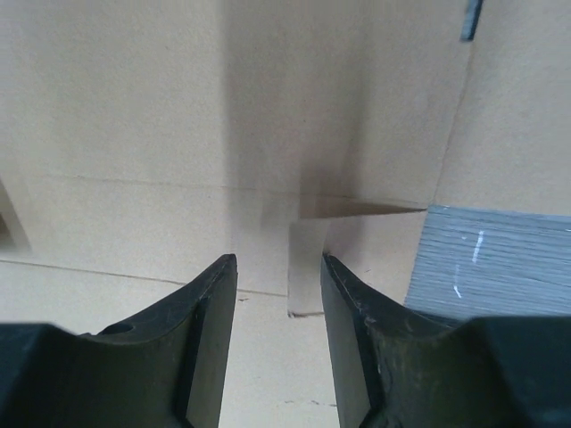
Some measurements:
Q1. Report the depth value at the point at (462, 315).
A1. ~17.1 centimetres.

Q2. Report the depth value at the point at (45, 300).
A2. ~22.8 centimetres.

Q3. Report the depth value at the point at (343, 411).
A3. ~10.0 centimetres.

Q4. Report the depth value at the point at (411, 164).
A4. ~13.6 centimetres.

